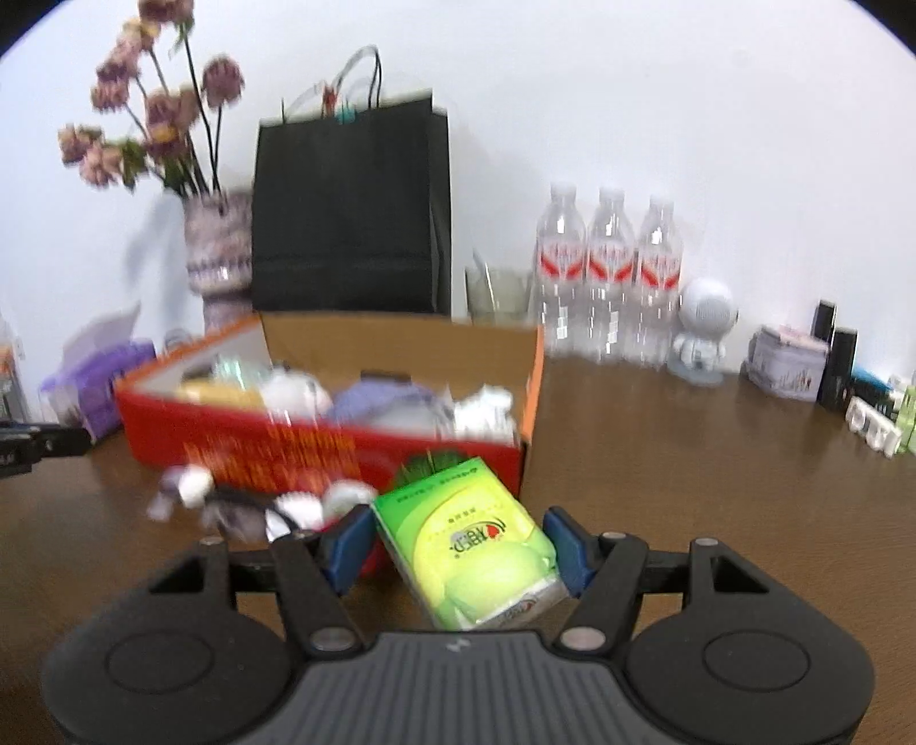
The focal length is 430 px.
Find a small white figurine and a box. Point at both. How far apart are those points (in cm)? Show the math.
Small white figurine: pixel (707, 314), depth: about 46.3 cm
Box: pixel (475, 560), depth: about 11.8 cm
Gap across the image: about 35.2 cm
Depth gap = 46.3 - 11.8 = 34.5 cm
Distance = sqrt(gap across the image^2 + depth gap^2) = sqrt(35.2^2 + 34.5^2) = 49.3 cm
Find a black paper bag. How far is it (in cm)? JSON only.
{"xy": [351, 208], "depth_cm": 45.9}
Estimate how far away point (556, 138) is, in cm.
47.2
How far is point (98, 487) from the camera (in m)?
0.26
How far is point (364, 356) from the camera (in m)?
0.46
